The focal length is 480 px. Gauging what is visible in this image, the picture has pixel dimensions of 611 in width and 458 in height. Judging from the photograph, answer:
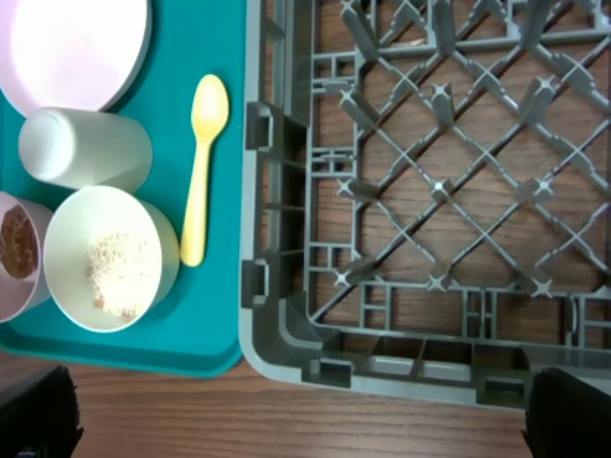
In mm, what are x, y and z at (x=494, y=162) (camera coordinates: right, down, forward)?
(127, -45, 321)

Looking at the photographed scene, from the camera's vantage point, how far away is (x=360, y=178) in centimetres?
35.7

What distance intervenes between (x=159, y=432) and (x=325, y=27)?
1.231ft

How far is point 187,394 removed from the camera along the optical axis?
16.46 inches

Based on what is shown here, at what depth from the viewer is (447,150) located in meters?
0.341

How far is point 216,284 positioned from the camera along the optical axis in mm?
405

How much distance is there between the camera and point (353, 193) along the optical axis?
0.948 feet

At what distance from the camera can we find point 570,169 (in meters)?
0.318

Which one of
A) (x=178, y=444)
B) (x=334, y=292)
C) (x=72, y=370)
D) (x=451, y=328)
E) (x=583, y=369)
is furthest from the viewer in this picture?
(x=72, y=370)

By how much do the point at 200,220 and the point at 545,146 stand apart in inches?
10.51

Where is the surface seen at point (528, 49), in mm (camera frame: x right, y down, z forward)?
(150, -122, 318)

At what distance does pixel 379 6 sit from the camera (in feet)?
1.159

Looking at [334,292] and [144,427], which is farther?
[144,427]

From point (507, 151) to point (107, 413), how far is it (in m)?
0.412

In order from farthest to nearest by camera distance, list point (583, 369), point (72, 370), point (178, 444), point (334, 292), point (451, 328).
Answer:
point (72, 370), point (178, 444), point (334, 292), point (451, 328), point (583, 369)

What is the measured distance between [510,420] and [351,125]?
9.44 inches

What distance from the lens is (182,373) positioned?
400 millimetres

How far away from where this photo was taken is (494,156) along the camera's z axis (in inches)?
13.05

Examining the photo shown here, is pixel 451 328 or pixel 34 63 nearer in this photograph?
pixel 451 328

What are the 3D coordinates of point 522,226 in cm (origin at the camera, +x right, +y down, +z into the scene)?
(14.8, -0.2, 32.6)

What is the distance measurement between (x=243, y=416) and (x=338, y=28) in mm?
324

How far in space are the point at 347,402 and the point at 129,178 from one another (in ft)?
0.853
